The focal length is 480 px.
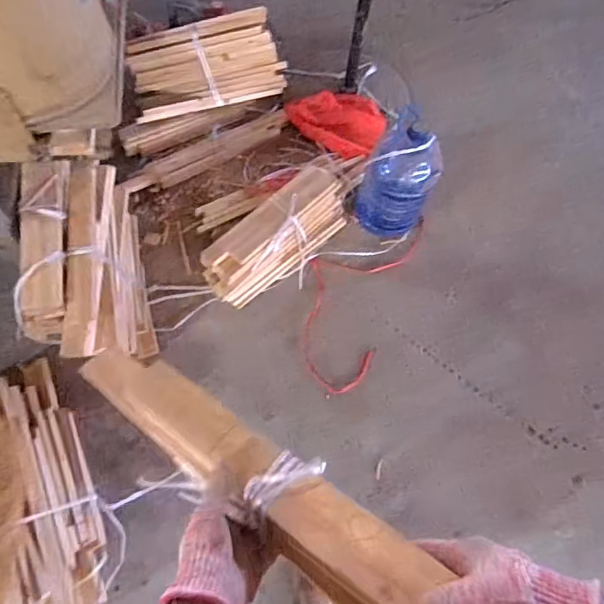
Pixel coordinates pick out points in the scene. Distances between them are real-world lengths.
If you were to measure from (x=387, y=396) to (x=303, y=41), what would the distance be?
138.0 centimetres

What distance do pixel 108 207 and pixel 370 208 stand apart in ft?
2.279

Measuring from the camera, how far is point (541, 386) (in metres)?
1.277

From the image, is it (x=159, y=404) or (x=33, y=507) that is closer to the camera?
(x=159, y=404)

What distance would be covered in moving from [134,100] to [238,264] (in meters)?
0.675

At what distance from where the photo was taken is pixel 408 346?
4.389 ft

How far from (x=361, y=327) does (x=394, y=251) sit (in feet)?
0.836

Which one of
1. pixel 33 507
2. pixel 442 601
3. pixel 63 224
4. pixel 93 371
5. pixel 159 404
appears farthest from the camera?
pixel 63 224

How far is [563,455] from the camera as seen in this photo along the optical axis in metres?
1.230

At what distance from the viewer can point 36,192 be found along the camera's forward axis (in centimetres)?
109.6

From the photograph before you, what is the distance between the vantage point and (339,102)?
156.0 centimetres

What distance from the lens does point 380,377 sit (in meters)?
1.265

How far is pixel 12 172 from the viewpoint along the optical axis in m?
1.088

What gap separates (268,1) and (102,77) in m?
1.270

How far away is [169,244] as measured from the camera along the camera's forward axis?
4.532 feet

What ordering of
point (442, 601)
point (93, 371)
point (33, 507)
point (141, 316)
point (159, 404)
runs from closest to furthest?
1. point (442, 601)
2. point (159, 404)
3. point (93, 371)
4. point (33, 507)
5. point (141, 316)

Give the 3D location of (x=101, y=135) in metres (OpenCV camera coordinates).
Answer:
(-0.349, -0.290, 0.841)

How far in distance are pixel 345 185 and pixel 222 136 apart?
428 millimetres

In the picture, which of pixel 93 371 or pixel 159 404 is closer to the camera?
pixel 159 404

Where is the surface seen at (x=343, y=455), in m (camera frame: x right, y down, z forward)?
(0.106, 0.393, 1.231)

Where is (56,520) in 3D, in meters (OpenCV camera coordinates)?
(-0.495, 0.442, 0.973)

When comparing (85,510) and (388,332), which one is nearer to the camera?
(85,510)

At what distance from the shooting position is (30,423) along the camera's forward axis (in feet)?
3.455
